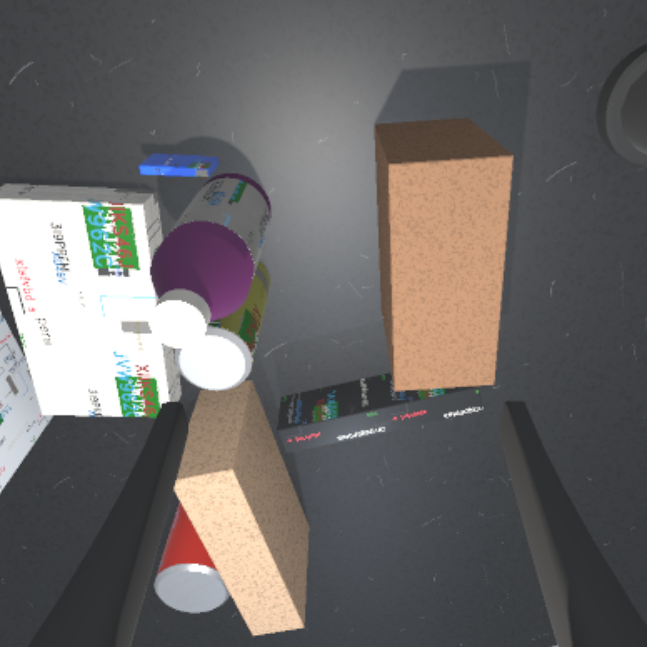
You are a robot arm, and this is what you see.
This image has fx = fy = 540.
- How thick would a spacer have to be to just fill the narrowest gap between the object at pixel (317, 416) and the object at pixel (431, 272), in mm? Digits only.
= 60
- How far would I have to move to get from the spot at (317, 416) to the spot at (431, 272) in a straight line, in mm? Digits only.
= 220
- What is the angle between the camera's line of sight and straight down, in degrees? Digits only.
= 30
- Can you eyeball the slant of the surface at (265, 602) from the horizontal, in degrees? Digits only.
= 0
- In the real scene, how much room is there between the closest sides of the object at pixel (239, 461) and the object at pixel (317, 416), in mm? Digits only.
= 22
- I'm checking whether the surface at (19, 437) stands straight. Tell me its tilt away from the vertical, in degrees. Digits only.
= 0
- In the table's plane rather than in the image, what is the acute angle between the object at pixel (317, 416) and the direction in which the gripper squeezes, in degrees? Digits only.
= 14
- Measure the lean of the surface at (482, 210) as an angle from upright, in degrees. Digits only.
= 90
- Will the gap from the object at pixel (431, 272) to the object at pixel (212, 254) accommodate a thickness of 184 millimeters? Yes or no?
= No
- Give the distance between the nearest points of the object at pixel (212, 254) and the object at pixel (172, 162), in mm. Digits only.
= 8
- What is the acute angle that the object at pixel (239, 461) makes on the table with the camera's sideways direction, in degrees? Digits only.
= 76
